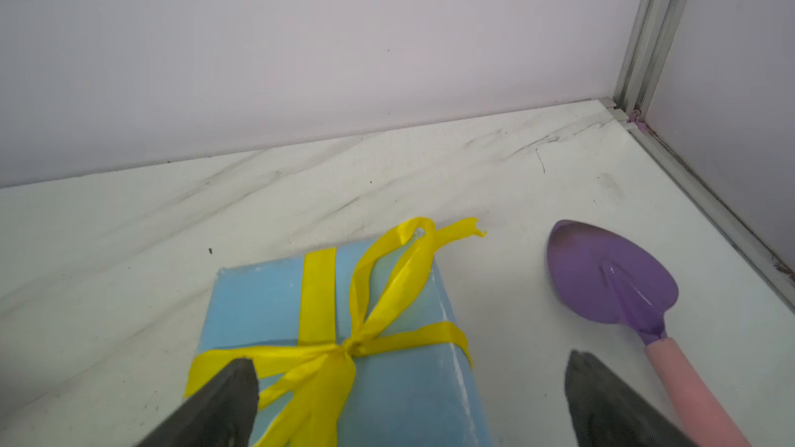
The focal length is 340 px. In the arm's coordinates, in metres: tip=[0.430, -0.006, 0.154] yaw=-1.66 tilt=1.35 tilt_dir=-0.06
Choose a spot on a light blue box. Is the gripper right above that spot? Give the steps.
Light blue box: pixel (414, 436)
Going straight down, the gripper lands at: (424, 445)
Gap right in the image ≈ -0.003 m
Gap up in the image ≈ 0.004 m
Image right, in the arm's axes = (cos(yaw), sin(yaw)) = (cos(-1.66), sin(-1.66)) = (-0.089, -0.996)
Image up, in the arm's axes = (-sin(yaw), cos(yaw)) = (0.996, -0.089)
Move = gap right × image right + gap up × image up = -0.003 × (-0.089, -0.996) + 0.004 × (0.996, -0.089) = (0.004, 0.003) m
New position = tip + move = (0.430, -0.006) + (0.004, 0.003) = (0.434, -0.003) m
Length of the move = √(0.004² + 0.003²) = 0.005 m
Lined up (within 0.02 m)? 0.005 < 0.02, so yes
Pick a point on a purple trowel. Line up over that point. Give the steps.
Purple trowel: pixel (615, 285)
Going straight down, the gripper lands at: (424, 445)
Gap right in the image ≈ 0.126 m
Gap up in the image ≈ 0.093 m
Image right, in the arm's axes = (cos(yaw), sin(yaw)) = (cos(-1.66), sin(-1.66)) = (-0.089, -0.996)
Image up, in the arm's axes = (-sin(yaw), cos(yaw)) = (0.996, -0.089)
Move = gap right × image right + gap up × image up = 0.126 × (-0.089, -0.996) + 0.093 × (0.996, -0.089) = (0.081, -0.134) m
New position = tip + move = (0.430, -0.006) + (0.081, -0.134) = (0.511, -0.140) m
Length of the move = √(0.081² + (-0.134)²) = 0.157 m
Lined up before moving (within 0.02 m)? 0.157 ≥ 0.02, so no
